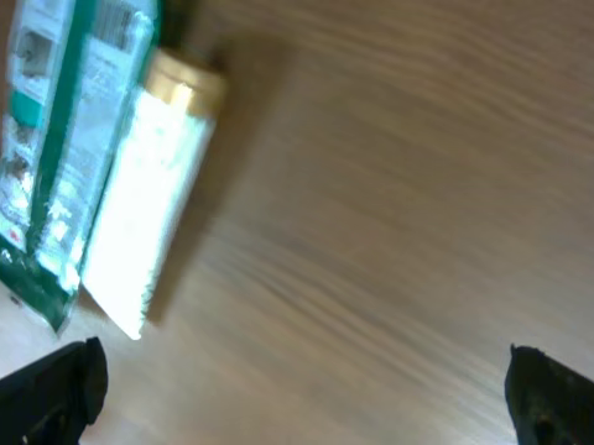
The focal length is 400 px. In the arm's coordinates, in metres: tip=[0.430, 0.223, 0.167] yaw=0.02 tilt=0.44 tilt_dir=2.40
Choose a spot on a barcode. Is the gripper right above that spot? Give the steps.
Barcode: at (105, 32)
Where the gripper would land: (384, 243)
Gap right in the picture ≈ -0.197 m
Gap up in the picture ≈ 0.143 m
Picture right, in the arm's axes = (cos(yaw), sin(yaw)) = (cos(0.02), sin(0.02)) = (1.000, 0.020)
Picture up, in the arm's axes = (-sin(yaw), cos(yaw)) = (-0.020, 1.000)
Move = gap right · picture right + gap up · picture up = -0.197 · (1.000, 0.020) + 0.143 · (-0.020, 1.000) = (-0.200, 0.139) m
New position = tip + move = (0.430, 0.223) + (-0.200, 0.139) = (0.230, 0.362) m
Distance to move = √((-0.200)² + 0.139²) = 0.244 m
Lined up (within 0.02 m)? 0.244 ≥ 0.02, so no
